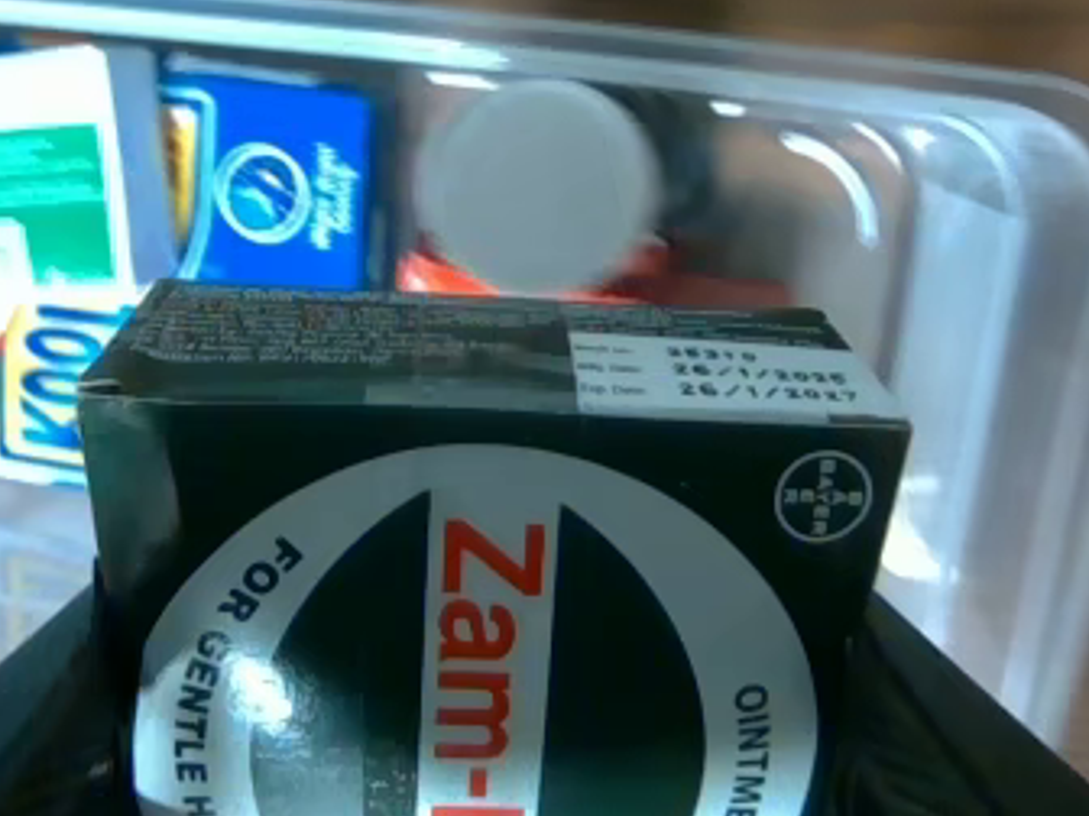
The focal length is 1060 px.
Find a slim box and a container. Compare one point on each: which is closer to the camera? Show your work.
Slim box: pixel (494, 519), depth ≈ 7.6 cm
Container: pixel (941, 192), depth ≈ 23.5 cm
Depths: 7.6 < 23.5
Closer: slim box
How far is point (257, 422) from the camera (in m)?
0.074
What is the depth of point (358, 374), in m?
0.078
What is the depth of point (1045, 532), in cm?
15.9
